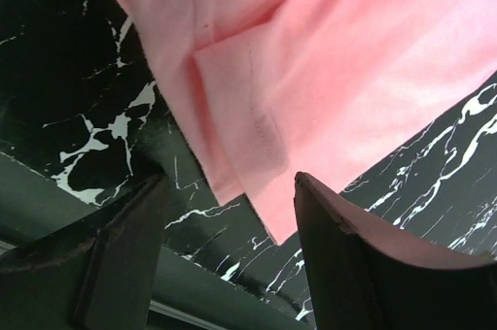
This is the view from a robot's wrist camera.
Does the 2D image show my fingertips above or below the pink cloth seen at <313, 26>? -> below
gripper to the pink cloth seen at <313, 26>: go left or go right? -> right
